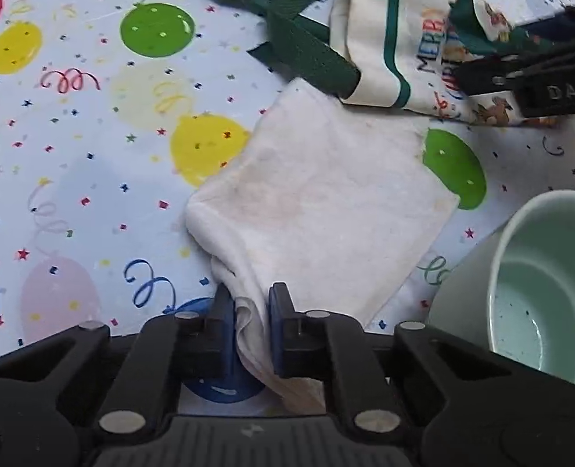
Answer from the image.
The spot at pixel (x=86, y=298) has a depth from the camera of 16 centimetres.
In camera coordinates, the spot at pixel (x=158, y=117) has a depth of 20 centimetres.
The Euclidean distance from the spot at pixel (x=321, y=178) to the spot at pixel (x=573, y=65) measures 12 centimetres.
